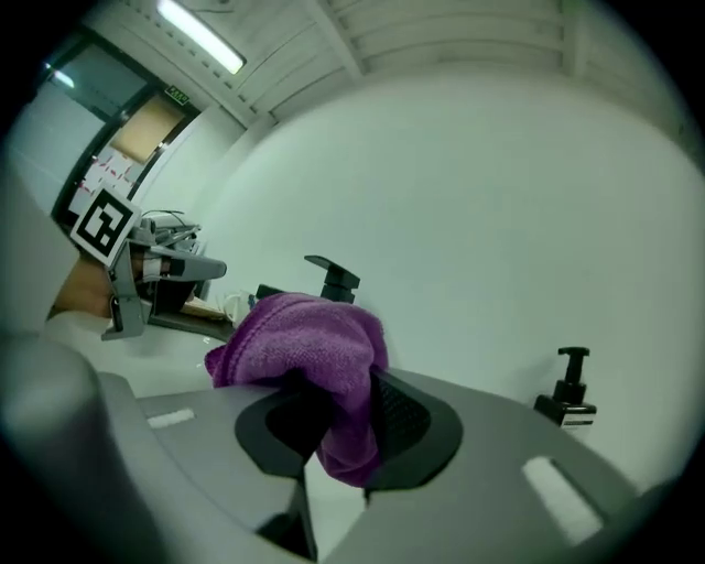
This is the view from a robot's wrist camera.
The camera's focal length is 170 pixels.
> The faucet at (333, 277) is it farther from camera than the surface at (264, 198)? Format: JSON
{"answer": false}
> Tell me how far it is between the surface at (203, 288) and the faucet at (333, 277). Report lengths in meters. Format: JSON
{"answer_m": 0.84}
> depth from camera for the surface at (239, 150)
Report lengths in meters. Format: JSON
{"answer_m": 1.52}
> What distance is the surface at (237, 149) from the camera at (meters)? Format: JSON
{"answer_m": 1.51}
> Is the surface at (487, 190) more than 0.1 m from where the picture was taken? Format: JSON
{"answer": true}
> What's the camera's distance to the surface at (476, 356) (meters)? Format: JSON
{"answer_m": 0.19}
